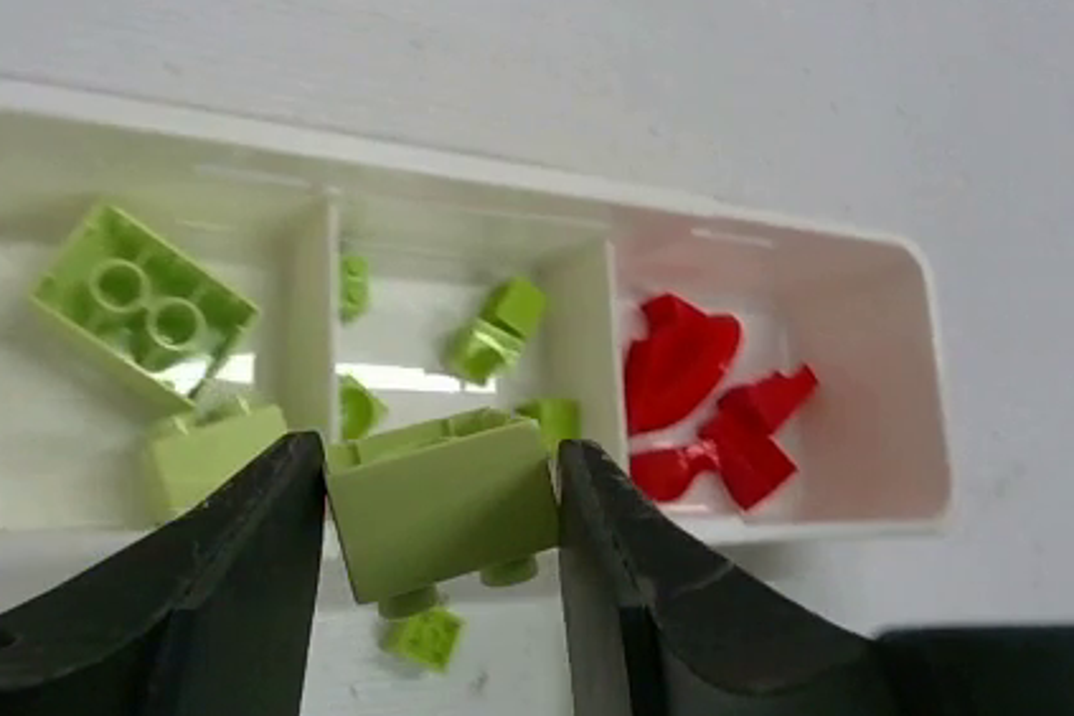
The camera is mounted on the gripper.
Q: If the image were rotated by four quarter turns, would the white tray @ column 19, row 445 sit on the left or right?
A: left
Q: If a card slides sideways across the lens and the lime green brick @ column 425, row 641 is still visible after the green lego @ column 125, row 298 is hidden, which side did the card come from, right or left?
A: left
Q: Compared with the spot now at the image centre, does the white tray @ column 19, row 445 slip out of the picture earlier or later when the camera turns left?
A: later
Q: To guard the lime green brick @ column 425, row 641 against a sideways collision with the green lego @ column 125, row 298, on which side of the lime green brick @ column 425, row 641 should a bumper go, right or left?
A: left
